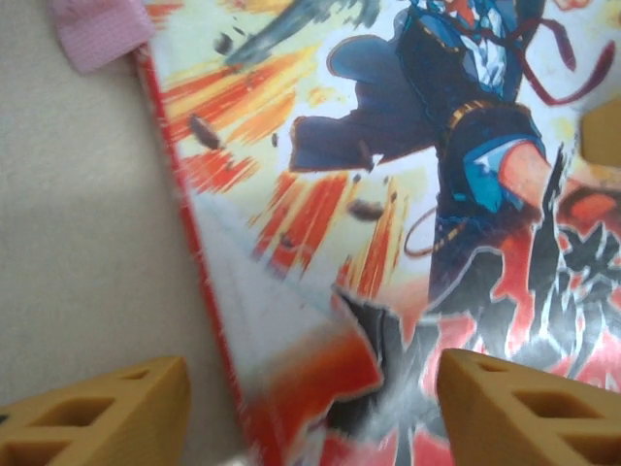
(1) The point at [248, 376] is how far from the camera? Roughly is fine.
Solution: Roughly 99 millimetres from the viewpoint.
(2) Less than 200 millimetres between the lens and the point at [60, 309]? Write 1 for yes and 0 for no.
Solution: 1
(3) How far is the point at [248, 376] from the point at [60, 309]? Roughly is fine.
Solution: I'd say 49 millimetres.
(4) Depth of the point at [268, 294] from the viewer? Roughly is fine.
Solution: Depth: 100 millimetres.
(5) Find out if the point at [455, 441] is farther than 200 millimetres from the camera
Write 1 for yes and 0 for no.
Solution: 0
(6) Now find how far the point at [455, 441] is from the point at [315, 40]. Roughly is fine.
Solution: It comes to 110 millimetres.
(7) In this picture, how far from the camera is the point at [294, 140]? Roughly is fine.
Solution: The camera is 104 millimetres from the point at [294, 140].
